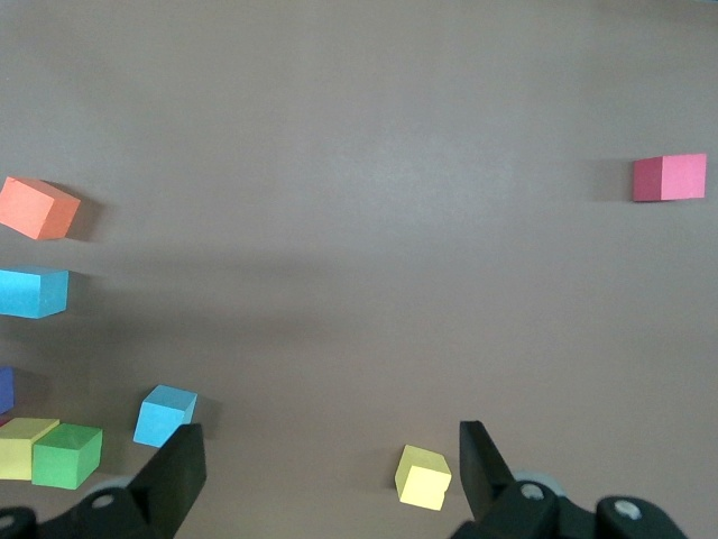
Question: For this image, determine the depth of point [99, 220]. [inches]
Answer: The depth is 24 inches.

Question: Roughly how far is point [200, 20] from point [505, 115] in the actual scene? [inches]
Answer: The distance is about 17 inches.

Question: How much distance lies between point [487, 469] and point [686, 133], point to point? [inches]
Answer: They're about 29 inches apart.

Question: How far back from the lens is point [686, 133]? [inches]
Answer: Somewhere near 25 inches.

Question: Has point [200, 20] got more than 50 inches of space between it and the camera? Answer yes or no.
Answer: no

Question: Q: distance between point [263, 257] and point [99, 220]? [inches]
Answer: I'd say 9 inches.

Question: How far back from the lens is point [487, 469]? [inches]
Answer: 5 inches from the camera.

